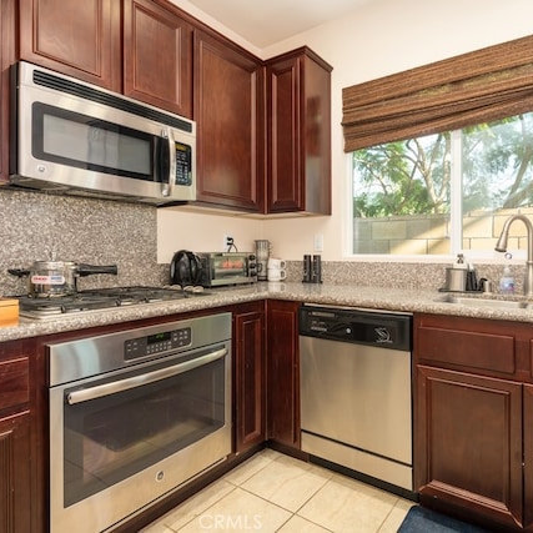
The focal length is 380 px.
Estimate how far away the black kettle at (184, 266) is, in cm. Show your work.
Edge pixels: (184, 249), (184, 287)
Actual size ≈ 21.5 cm
Apparent size = 287 − 249 = 38 px
Depth = focal length × actual size ÷ apparent size = 380 × 21.5 ÷ 38 = 215.0 cm
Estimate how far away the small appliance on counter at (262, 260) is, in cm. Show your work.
Edge pixels: (262, 239), (262, 281)
Actual size ≈ 30.4 cm
Apparent size = 281 − 239 = 42 px
Depth = focal length × actual size ÷ apparent size = 380 × 30.4 ÷ 42 = 275.0 cm
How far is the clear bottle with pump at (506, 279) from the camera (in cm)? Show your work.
Edge pixels: (506, 265), (506, 294)
Actual size ≈ 14.8 cm
Apparent size = 294 − 265 = 29 px
Depth = focal length × actual size ÷ apparent size = 380 × 14.8 ÷ 29 = 193.9 cm
